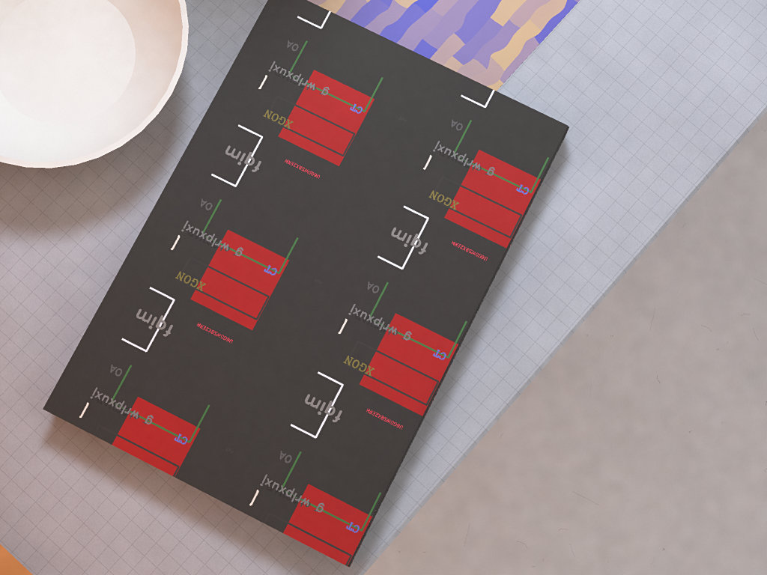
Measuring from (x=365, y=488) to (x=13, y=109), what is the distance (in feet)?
0.89

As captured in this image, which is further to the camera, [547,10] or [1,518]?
[547,10]

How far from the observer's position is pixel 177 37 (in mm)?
715

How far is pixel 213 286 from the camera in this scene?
703mm

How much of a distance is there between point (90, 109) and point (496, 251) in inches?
8.87

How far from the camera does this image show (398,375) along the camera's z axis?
0.69m

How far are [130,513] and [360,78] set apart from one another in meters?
0.25

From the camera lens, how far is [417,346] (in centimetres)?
69.8

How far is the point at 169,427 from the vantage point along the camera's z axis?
2.266 feet

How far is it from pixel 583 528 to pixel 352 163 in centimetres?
97.2

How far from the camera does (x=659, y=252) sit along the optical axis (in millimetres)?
1652

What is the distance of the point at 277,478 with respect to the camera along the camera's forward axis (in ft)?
2.25

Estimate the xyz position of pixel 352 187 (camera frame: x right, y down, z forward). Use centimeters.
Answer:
(-1.6, -5.1, 71.3)

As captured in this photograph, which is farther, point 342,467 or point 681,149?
point 681,149

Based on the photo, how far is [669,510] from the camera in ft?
5.24

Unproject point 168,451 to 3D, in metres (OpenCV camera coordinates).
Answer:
(-0.106, 0.081, 0.688)

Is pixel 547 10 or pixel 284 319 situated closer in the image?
pixel 284 319
